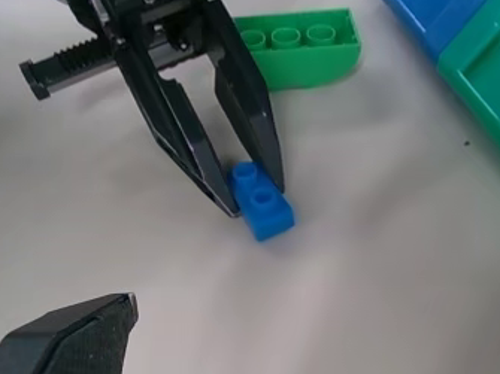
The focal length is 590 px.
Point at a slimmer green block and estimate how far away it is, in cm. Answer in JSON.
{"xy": [300, 48], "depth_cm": 25.6}
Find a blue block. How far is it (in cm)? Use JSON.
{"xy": [264, 207], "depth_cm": 21.7}
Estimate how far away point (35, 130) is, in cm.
27.0
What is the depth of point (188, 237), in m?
0.23
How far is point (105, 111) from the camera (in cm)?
27.8
